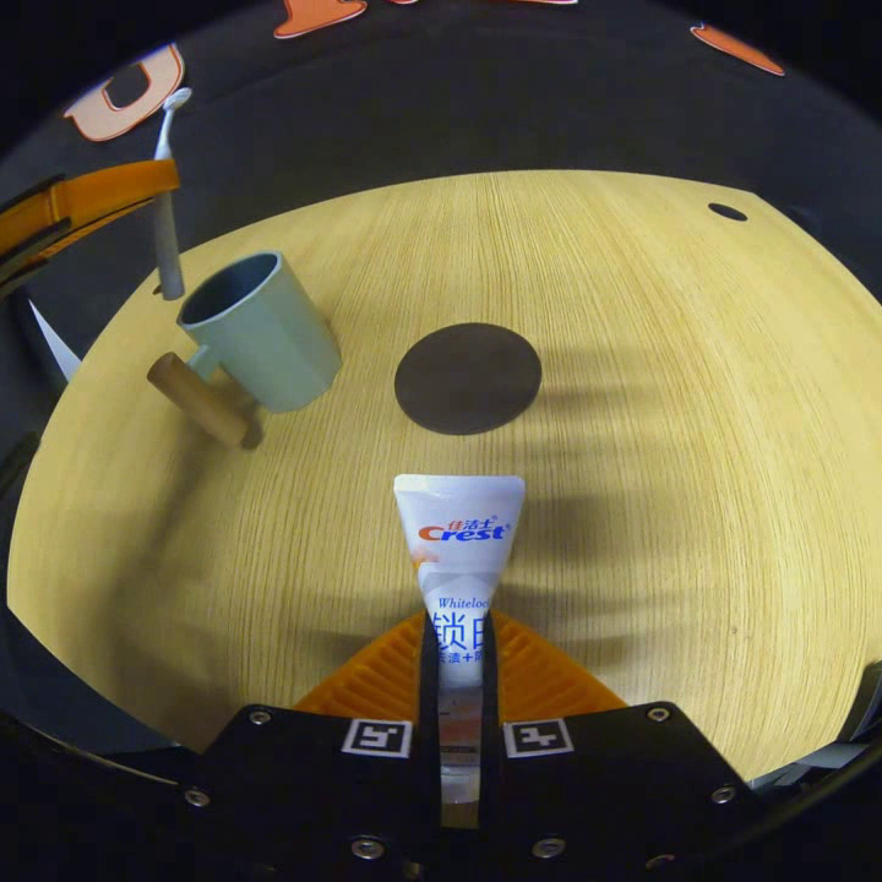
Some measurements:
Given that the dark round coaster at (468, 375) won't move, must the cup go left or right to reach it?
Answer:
right
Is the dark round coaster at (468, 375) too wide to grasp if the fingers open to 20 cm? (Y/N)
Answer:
N
